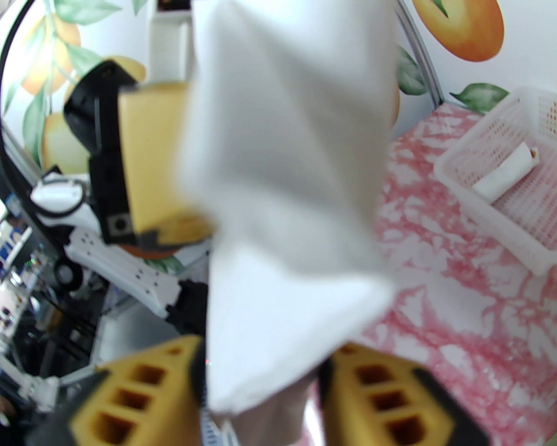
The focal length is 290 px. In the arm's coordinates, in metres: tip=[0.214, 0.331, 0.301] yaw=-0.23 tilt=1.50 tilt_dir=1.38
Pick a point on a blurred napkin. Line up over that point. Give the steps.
Blurred napkin: pixel (283, 174)
Going straight down, the gripper lands at: (397, 436)
Offset right in the picture ≈ 0.037 m, after correcting for the viewing angle (in raw pixels, the point is left of the landing spot)
Offset up in the picture ≈ -0.005 m, after correcting for the viewing angle (in raw pixels, the point is above the landing spot)
Picture right, in the arm's axes = (cos(yaw), sin(yaw)) = (cos(-0.23), sin(-0.23)) = (0.974, -0.228)
Picture up, in the arm's axes = (-sin(yaw), cos(yaw)) = (0.228, 0.974)
Move = offset right · picture right + offset up · picture up = 0.037 · (0.974, -0.228) + (-0.005) · (0.228, 0.974) = (0.035, -0.013) m
New position = tip + move = (0.214, 0.331) + (0.035, -0.013) = (0.249, 0.318) m
Distance to move = √(0.035² + (-0.013)²) = 0.037 m
Lined up before the move (within 0.02 m)? 0.037 ≥ 0.02, so no
